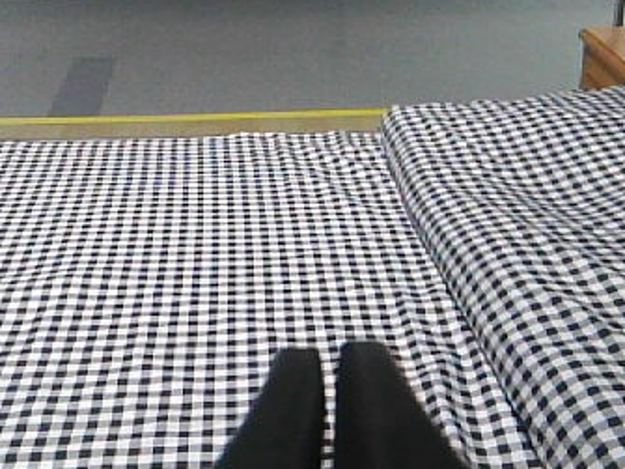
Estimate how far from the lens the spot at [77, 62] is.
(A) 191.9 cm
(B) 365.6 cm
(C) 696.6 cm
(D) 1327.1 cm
B
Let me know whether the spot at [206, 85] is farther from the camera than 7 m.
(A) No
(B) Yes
A
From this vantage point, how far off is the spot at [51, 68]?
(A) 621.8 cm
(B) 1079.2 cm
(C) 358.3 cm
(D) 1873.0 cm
C
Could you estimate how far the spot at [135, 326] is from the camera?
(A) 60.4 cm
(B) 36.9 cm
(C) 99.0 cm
C
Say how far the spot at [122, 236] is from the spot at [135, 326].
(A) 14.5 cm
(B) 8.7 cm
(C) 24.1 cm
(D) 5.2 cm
C
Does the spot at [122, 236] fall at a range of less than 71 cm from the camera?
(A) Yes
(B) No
B
